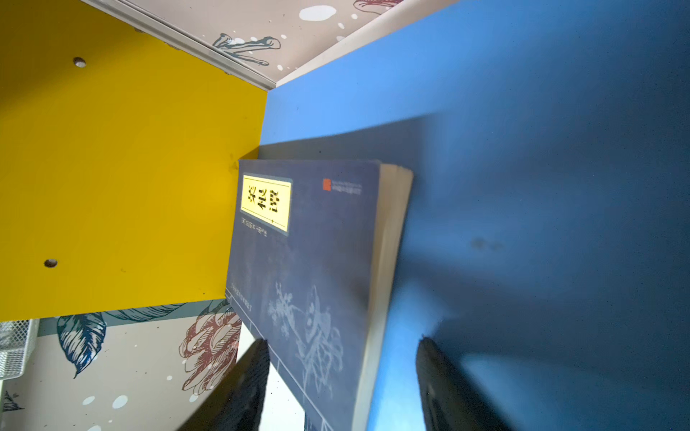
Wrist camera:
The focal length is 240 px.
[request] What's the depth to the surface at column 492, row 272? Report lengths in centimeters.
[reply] approx. 8.4 centimeters
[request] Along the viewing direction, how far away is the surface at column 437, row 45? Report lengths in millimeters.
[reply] approx. 108 millimeters
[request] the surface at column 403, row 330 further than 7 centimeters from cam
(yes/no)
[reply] yes
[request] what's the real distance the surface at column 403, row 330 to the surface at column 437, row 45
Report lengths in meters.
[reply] approx. 0.120 meters
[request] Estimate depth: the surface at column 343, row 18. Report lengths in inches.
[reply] approx. 15.1 inches
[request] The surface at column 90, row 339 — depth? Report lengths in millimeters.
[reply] approx. 459 millimeters
